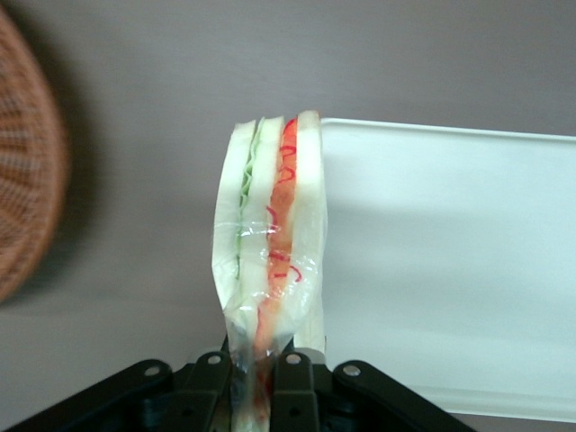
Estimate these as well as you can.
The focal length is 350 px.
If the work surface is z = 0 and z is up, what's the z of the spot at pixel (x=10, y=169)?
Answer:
Its height is 1.5 cm.
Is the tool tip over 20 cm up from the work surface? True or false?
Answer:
false
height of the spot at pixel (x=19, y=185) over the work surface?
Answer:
Its height is 1.5 cm.
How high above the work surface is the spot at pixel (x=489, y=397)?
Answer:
It's 0.0 cm up.
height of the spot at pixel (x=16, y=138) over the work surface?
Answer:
Its height is 1.5 cm.
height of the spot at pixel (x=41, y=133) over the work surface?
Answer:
Its height is 6.0 cm.
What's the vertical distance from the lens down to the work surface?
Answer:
It's 30.1 cm up.
